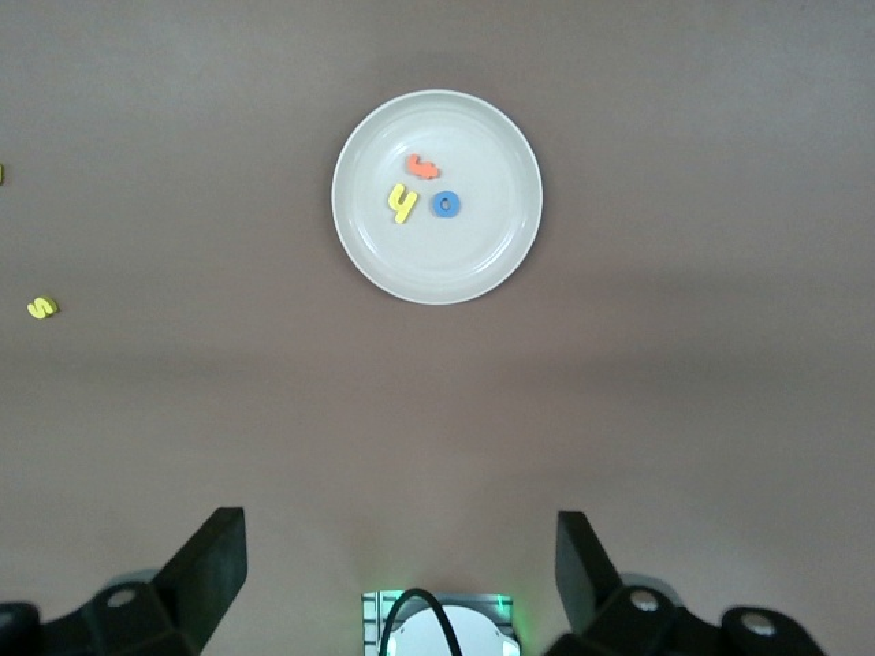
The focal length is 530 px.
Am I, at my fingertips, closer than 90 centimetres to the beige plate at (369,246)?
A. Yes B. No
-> A. Yes
